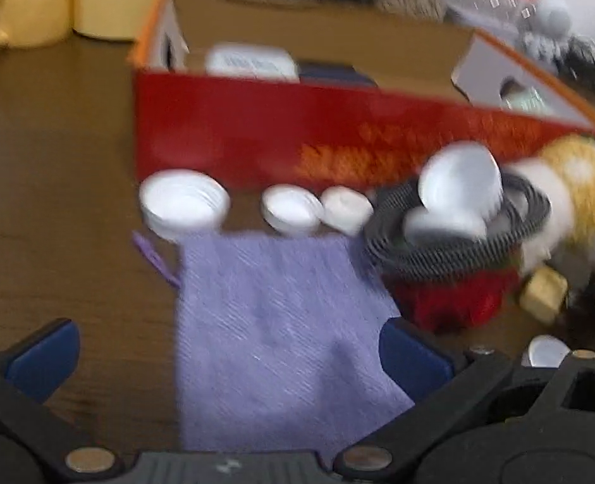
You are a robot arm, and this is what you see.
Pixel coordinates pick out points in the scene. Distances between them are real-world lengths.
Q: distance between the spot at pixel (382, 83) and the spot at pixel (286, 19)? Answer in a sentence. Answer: The real-world distance between the spot at pixel (382, 83) and the spot at pixel (286, 19) is approximately 113 mm.
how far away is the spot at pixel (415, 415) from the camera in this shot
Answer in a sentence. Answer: By my estimate, the spot at pixel (415, 415) is 77 mm from the camera.
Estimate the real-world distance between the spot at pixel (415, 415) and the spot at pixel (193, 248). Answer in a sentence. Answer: Measured in 3D, the distance from the spot at pixel (415, 415) to the spot at pixel (193, 248) is 152 mm.
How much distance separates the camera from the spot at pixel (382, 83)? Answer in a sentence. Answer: Seen from the camera, the spot at pixel (382, 83) lies at a depth of 446 mm.
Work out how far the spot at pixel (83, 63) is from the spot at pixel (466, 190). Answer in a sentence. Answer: The segment joining the spot at pixel (83, 63) and the spot at pixel (466, 190) has a length of 349 mm.
